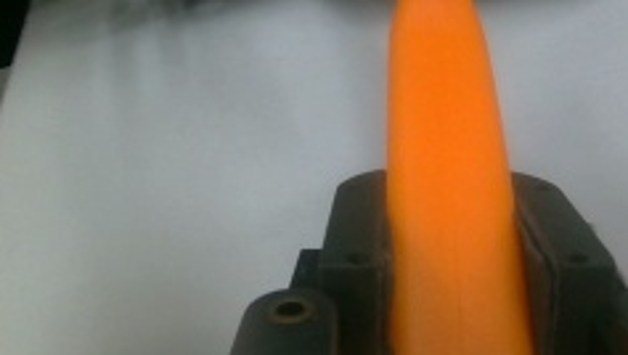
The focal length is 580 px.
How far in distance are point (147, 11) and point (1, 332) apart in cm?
18.4

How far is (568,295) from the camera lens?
0.07 m

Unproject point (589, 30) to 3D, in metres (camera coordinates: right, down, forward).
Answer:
(0.109, -0.058, 0.216)

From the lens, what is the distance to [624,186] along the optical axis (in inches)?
6.49

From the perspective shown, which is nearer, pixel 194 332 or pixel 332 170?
pixel 194 332

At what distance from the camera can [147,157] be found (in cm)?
24.1

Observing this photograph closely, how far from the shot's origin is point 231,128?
0.24 metres

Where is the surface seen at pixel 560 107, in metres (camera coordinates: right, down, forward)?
(0.087, -0.025, 0.194)

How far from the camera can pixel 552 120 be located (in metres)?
0.19

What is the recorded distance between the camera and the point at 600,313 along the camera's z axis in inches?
2.74

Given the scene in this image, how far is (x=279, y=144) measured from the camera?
22.3 cm

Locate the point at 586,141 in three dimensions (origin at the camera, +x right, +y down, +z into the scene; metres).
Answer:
(0.090, -0.012, 0.181)

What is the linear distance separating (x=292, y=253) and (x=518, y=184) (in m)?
0.10

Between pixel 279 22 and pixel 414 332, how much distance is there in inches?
8.89

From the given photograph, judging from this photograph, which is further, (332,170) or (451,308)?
(332,170)

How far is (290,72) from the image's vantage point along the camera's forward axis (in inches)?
9.92

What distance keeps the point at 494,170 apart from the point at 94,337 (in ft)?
0.49

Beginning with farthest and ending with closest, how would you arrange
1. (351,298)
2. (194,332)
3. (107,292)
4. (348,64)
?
(348,64) > (107,292) > (194,332) > (351,298)

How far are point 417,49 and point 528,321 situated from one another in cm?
4.8

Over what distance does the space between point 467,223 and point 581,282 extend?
19mm

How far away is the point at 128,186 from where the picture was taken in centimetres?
23.2

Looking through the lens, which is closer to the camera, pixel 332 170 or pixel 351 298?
pixel 351 298

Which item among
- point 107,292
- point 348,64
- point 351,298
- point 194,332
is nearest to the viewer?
point 351,298
